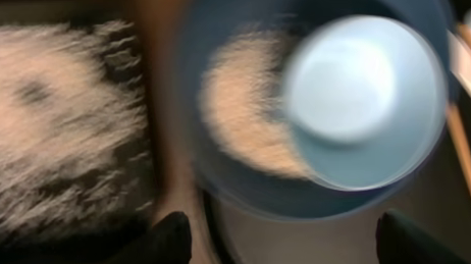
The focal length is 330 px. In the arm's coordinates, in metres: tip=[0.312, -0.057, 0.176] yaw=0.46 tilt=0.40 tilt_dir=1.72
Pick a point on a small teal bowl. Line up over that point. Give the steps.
Small teal bowl: at (365, 80)
Spot straight below the gripper: (257, 138)
Error right in the picture ≈ 0.086 m
Error up in the picture ≈ 0.045 m
Picture right, in the arm's axes = (cos(yaw), sin(yaw)) = (cos(0.46), sin(0.46)) = (0.896, 0.444)
Picture up, in the arm's axes = (-sin(yaw), cos(yaw)) = (-0.444, 0.896)
Move = error right × picture right + error up × picture up = 0.086 × (0.896, 0.444) + 0.045 × (-0.444, 0.896) = (0.057, 0.079) m
New position = tip + move = (0.312, -0.057) + (0.057, 0.079) = (0.369, 0.022) m
Length of the move = √(0.057² + 0.079²) = 0.097 m
Lined up before the move (within 0.02 m)? 0.097 ≥ 0.02, so no
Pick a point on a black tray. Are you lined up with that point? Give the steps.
Black tray: at (274, 253)
Spot straight below the gripper: (257, 138)
Error right in the picture ≈ 0.016 m
Error up in the picture ≈ -0.105 m
Picture right, in the arm's axes = (cos(yaw), sin(yaw)) = (cos(0.46), sin(0.46)) = (0.896, 0.444)
Picture up, in the arm's axes = (-sin(yaw), cos(yaw)) = (-0.444, 0.896)
Move = error right × picture right + error up × picture up = 0.016 × (0.896, 0.444) + (-0.105) × (-0.444, 0.896) = (0.061, -0.087) m
New position = tip + move = (0.312, -0.057) + (0.061, -0.087) = (0.373, -0.144) m
Length of the move = √(0.061² + (-0.087)²) = 0.106 m
Lined up (within 0.02 m)? 0.106 ≥ 0.02, so no
